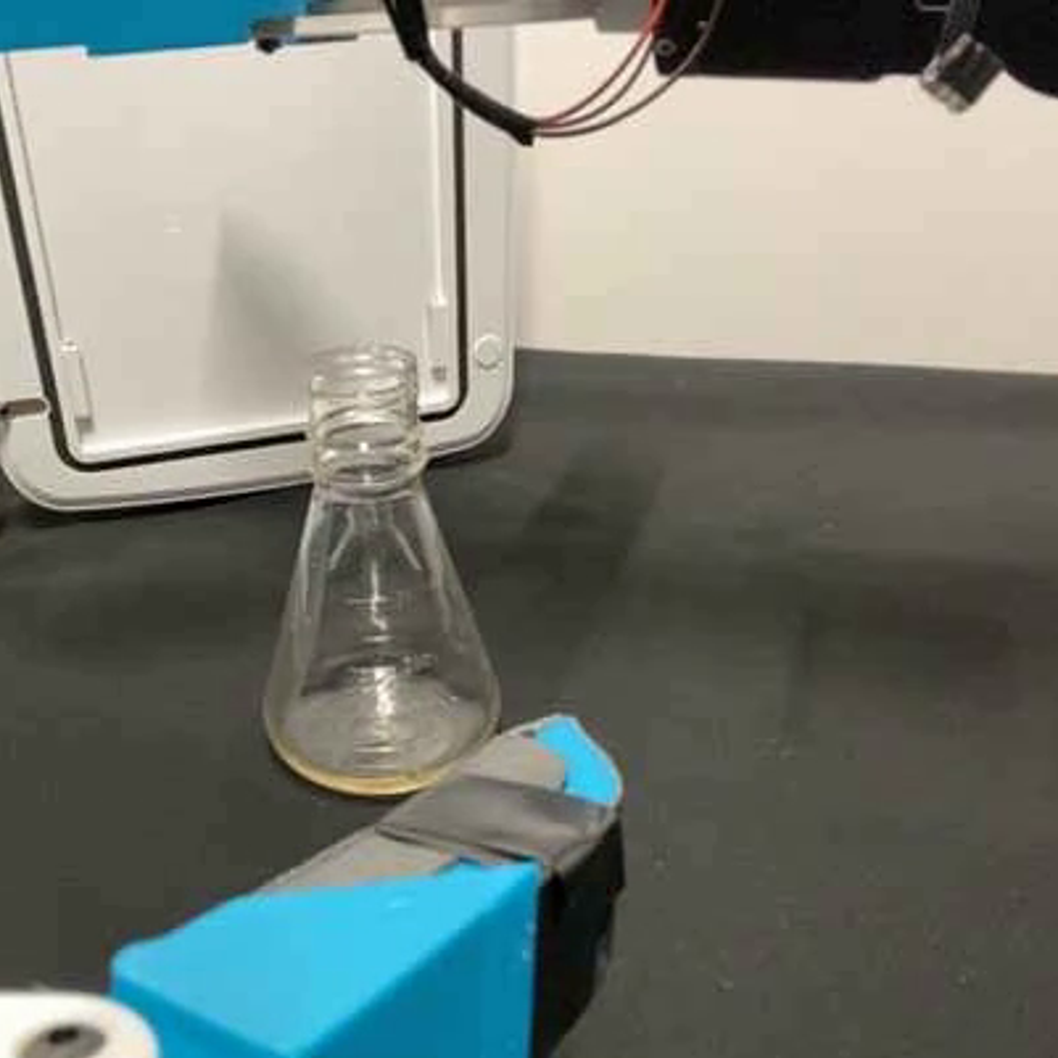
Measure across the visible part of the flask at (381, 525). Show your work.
True size ~ 13.6 cm
Opposite edges: (381, 346), (381, 795)
Apparent size = 795 - 346 = 449 px
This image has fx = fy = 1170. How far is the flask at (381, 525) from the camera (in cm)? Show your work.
Depth = focal length * true size / apparent size = 1170 * 13.6 / 449 = 35.4 cm
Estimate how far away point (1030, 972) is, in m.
0.30
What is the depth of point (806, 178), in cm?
69.3
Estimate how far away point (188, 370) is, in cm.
56.7
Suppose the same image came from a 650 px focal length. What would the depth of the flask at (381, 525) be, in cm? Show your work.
Depth = focal length * true size / apparent size = 650 * 13.6 / 449 = 19.7 cm
